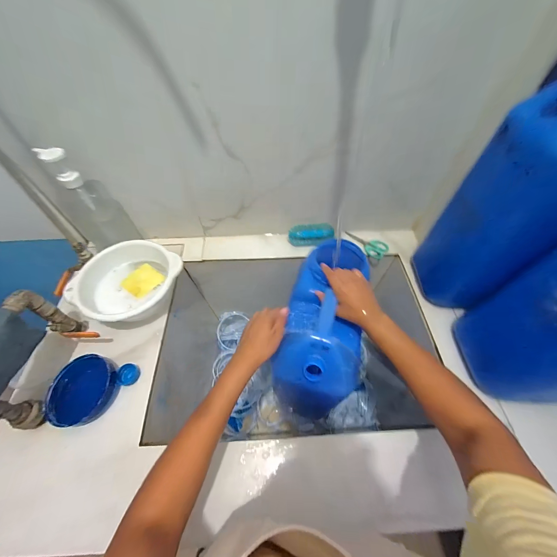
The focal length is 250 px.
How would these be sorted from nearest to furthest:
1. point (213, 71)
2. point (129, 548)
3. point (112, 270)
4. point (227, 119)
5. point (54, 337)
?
point (129, 548), point (213, 71), point (227, 119), point (54, 337), point (112, 270)

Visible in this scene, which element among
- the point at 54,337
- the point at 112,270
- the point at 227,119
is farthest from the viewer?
the point at 112,270

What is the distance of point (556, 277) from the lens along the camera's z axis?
1.110ft

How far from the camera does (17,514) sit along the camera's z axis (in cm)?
42.4

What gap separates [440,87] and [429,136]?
81mm

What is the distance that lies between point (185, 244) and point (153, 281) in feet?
0.477

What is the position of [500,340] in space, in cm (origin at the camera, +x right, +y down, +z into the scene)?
(38.1, 10.6, 43.0)

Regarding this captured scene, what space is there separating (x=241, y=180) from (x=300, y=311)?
0.321 m

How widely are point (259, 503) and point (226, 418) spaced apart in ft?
0.589

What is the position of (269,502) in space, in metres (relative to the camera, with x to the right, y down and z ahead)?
(-0.015, 0.363, 0.407)

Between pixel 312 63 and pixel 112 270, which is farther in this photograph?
pixel 112 270

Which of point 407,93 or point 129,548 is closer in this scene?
point 129,548

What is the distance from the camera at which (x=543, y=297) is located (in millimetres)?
356

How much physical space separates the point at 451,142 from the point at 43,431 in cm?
95.1

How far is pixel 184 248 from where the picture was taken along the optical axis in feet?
2.250

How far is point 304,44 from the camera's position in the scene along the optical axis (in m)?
0.399

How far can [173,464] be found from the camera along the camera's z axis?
306mm

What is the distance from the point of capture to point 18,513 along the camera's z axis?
0.425 m

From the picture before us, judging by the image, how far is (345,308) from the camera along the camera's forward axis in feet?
1.521

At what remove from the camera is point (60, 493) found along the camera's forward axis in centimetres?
43.7

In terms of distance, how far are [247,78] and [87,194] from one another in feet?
1.283

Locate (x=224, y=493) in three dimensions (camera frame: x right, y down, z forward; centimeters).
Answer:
(-8.8, 34.8, 40.6)

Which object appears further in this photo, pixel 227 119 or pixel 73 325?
pixel 73 325
